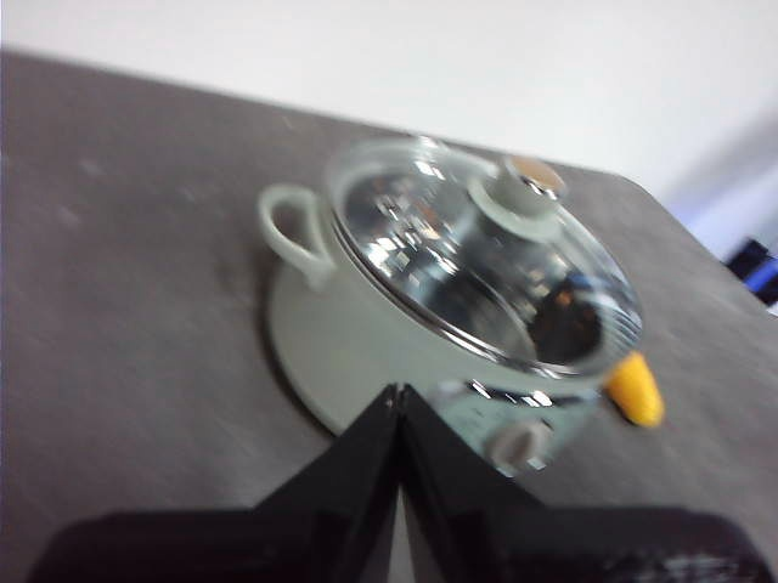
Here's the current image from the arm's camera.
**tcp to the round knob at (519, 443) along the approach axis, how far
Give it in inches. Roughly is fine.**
6 in

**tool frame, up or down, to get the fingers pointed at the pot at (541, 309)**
Down

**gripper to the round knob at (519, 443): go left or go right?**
Right

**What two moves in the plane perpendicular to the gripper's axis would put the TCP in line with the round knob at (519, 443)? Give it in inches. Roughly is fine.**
Right 3 in, down 5 in

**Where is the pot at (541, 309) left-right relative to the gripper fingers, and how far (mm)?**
Right 121 mm

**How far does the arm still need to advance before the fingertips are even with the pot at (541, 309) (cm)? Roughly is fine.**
32 cm

